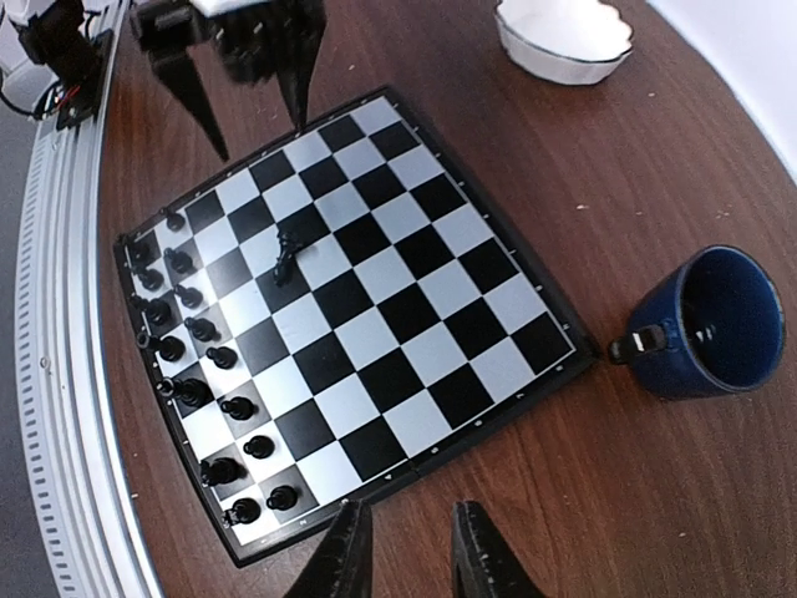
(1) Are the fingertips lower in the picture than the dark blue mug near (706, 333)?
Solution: Yes
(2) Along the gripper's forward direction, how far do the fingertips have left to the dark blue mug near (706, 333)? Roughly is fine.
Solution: 7 inches
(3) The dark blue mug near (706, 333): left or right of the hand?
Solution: Right
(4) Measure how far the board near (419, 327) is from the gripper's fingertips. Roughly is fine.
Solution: 7 inches
